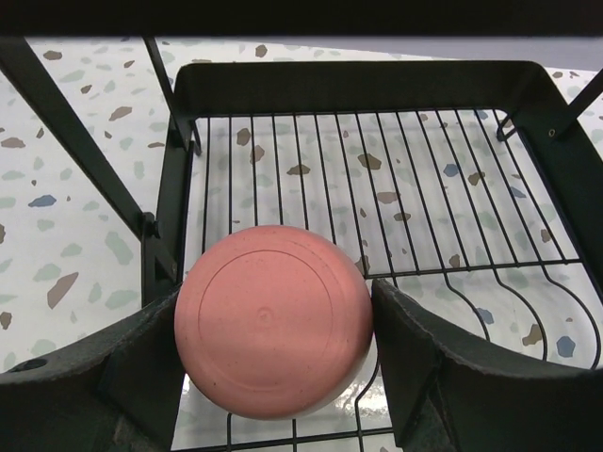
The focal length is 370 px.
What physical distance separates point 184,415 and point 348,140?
246 mm

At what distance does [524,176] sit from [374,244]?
154 millimetres

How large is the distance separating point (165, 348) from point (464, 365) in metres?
0.085

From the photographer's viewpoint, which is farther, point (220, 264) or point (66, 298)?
point (66, 298)

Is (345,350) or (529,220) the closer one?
(345,350)

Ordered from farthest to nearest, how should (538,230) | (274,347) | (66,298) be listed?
(538,230), (66,298), (274,347)

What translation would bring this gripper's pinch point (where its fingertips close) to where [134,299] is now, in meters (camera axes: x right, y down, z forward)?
(-0.110, 0.024, 0.101)

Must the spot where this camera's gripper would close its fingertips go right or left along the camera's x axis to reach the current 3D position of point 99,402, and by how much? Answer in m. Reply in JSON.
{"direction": "left", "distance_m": 0.035}

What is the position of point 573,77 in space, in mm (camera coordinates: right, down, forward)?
(283, -161, 387)

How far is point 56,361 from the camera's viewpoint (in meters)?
0.078

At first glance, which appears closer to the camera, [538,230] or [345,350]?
[345,350]

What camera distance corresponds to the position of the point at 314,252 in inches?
4.67

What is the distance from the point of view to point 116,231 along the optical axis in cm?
27.4

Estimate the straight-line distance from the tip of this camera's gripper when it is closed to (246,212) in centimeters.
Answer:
14.9

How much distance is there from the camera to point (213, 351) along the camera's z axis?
0.346ft

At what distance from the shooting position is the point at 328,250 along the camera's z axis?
121mm

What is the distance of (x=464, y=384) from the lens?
67 mm

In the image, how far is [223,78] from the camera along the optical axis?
271 millimetres

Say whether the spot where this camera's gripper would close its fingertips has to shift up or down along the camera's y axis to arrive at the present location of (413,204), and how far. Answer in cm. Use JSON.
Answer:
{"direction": "up", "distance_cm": 4.4}

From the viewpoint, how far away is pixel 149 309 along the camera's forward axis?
0.114 meters

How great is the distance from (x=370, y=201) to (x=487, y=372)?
240 millimetres

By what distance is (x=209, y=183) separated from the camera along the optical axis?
298 mm

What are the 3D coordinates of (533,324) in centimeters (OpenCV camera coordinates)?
(15.8, 6.7, 25.4)

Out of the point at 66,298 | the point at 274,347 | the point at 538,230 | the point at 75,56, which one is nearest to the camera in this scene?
the point at 274,347

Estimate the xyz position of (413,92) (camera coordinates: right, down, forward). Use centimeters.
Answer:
(8.6, -11.1, 29.8)

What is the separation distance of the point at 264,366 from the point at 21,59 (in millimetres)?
97

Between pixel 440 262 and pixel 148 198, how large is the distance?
23.1 centimetres
